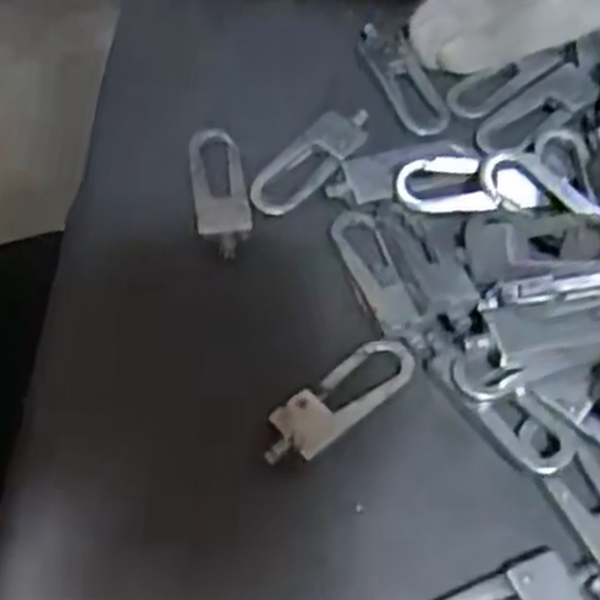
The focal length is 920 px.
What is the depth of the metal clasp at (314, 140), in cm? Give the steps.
Endpoints: (256, 209), (365, 110)
Actual size ≈ 4.1 cm
Apparent size = √((365 − 256)² + (209 − 110)²) = 147 px
Distance from the camera = focal length × actual size ÷ apparent size = 920 × 4.1 ÷ 147 = 25.7 cm
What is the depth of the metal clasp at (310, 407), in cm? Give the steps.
Endpoints: (264, 459), (410, 351)
Actual size ≈ 4.3 cm
Apparent size = √((410 − 264)² + (459 − 351)²) = 182 px
Distance from the camera = focal length × actual size ÷ apparent size = 920 × 4.3 ÷ 182 = 21.7 cm
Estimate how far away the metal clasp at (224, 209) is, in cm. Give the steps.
Endpoints: (212, 128), (230, 259)
Actual size ≈ 3.6 cm
Apparent size = √((230 − 212)² + (259 − 128)²) = 132 px
Distance from the camera = focal length × actual size ÷ apparent size = 920 × 3.6 ÷ 132 = 25.1 cm
